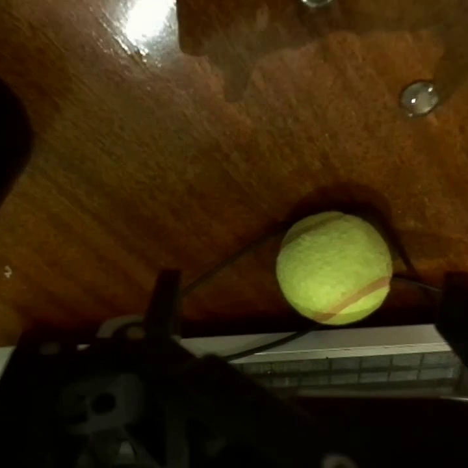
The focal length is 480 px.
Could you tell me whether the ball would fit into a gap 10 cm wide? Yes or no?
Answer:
Yes.
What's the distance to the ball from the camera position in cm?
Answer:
About 24.5 cm.
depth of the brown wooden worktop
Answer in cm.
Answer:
About 26.7 cm.
